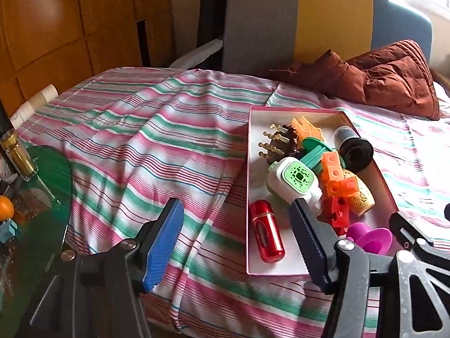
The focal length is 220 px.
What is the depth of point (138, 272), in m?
0.062
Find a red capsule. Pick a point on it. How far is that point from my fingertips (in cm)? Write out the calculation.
Where the fingertips would meet: pixel (236, 199), depth ~ 13.1 cm
Red capsule: pixel (267, 230), depth ~ 20.6 cm
Forward = object depth - fingertip depth = 20.6 - 13.1 = 7.5 cm
Right of the fingertips ~ 3.1 cm
Down from the fingertips ~ 5.4 cm
Distance = sqrt(forward**2 + right**2 + down**2) = sqrt(7.5**2 + 3.1**2 + 5.4**2) = 9.7 cm
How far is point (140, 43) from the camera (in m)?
1.100
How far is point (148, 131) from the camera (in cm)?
38.4
